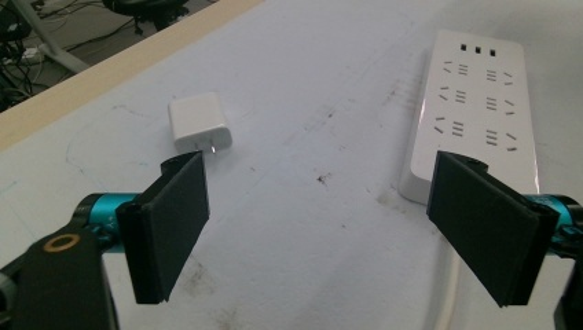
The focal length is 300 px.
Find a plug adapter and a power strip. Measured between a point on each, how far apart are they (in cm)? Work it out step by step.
Plug adapter: pixel (201, 132), depth ≈ 24.4 cm
Power strip: pixel (472, 121), depth ≈ 24.3 cm
Difference across the image ≈ 22.2 cm
Depth difference = 24.4 − 24.3 = 0.1 cm
Distance = √(difference across the image² + depth difference²) = √(22.2² + 0.1²) = 22.2 cm
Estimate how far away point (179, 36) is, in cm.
38.8
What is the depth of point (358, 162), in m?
0.26
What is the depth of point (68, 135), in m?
0.28
